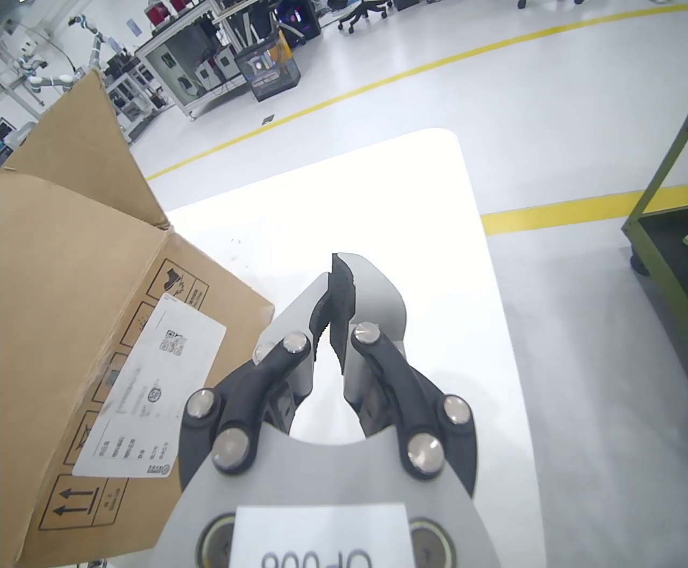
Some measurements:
Operator: how far is it the point at (256, 133) to the point at (141, 85)
A: 135 centimetres
B: 380 centimetres
C: 227 centimetres
D: 81 centimetres
Robot: B
Operator: I'd like to know which is nearer the camera: the point at (85, 458) or the point at (256, 133).
A: the point at (256, 133)
B: the point at (85, 458)
Robot: B
Operator: the depth at the point at (352, 19)?
A: 608 centimetres
B: 279 centimetres
Robot: B
Operator: depth from camera for the point at (490, 180)
A: 259 centimetres
B: 105 centimetres
C: 66 centimetres
D: 165 centimetres
Robot: B
